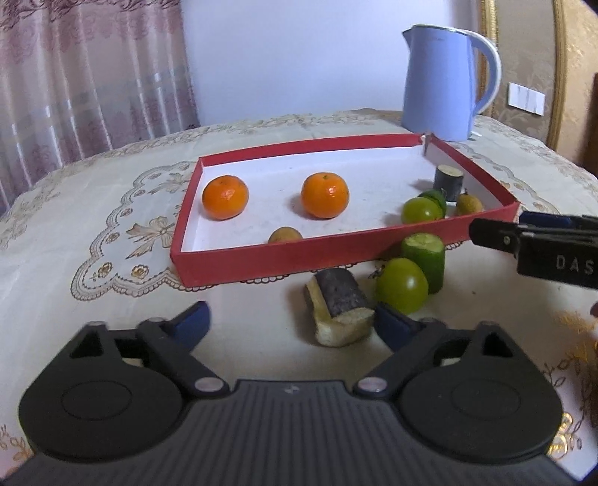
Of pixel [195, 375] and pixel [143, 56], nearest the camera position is pixel [195, 375].
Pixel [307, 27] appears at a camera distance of 87.3 centimeters.
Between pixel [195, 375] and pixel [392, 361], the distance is 5.4 centimeters.
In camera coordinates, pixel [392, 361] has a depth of 6.9 centimeters.
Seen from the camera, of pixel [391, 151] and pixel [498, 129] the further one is pixel [498, 129].
